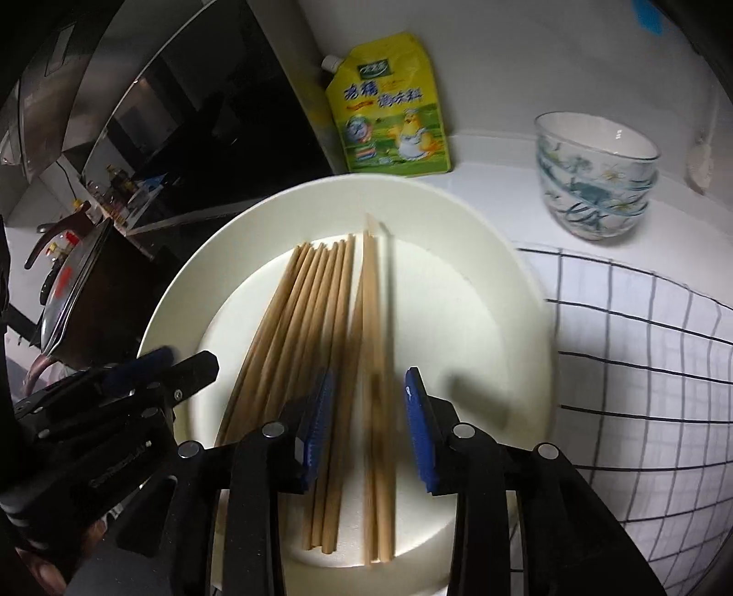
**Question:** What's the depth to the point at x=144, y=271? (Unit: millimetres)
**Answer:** It's about 261 millimetres away.

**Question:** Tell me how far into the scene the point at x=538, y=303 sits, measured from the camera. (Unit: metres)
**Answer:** It's about 0.11 metres away.

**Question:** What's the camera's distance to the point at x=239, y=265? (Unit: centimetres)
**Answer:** The depth is 25 centimetres.

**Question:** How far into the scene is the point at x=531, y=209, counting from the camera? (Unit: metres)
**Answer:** The point at x=531, y=209 sits about 0.24 metres away.

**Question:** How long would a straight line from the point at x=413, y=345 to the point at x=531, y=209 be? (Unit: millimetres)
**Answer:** About 196 millimetres apart.

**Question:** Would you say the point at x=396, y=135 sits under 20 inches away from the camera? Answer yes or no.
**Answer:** Yes

